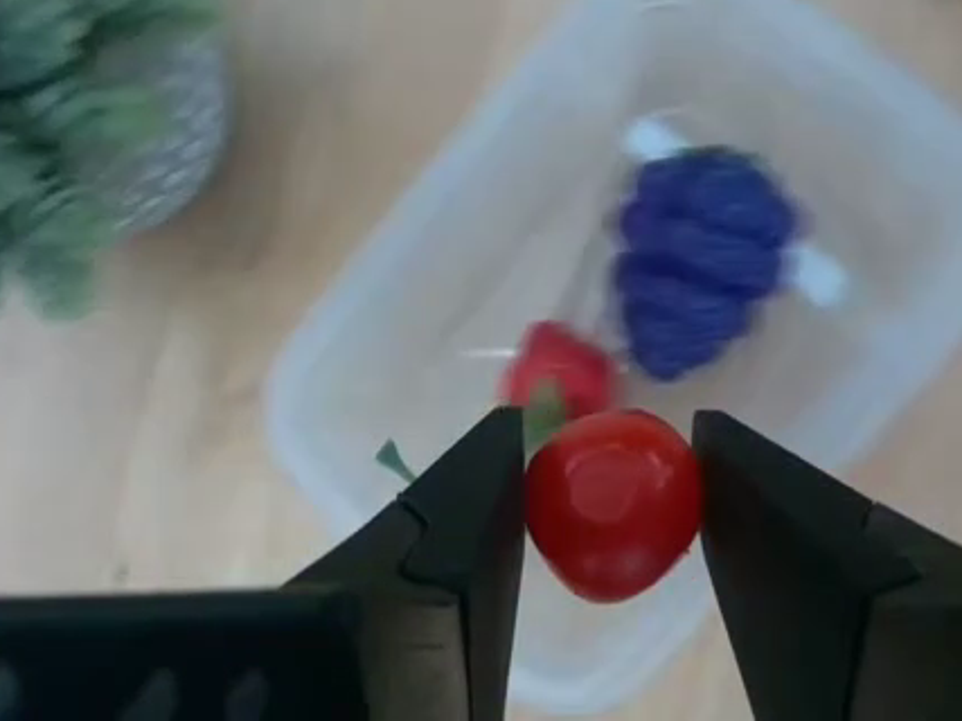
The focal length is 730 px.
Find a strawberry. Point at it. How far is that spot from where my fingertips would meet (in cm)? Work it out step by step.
Where the fingertips would meet: at (620, 449), depth ≈ 11.0 cm
Strawberry: at (559, 368), depth ≈ 20.6 cm
Ahead = object depth − fingertip depth = 20.6 − 11.0 = 9.6 cm
Right of the fingertips ≈ -0.8 cm
Down from the fingertips ≈ -0.6 cm
Straight-line distance = √(ahead² + right² + down²) = √(9.6² + (-0.8)² + (-0.6)²) = 9.7 cm
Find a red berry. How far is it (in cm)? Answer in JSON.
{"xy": [611, 501], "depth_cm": 9.4}
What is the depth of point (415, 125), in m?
0.25
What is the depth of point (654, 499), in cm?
9.4
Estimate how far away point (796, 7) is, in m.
0.17
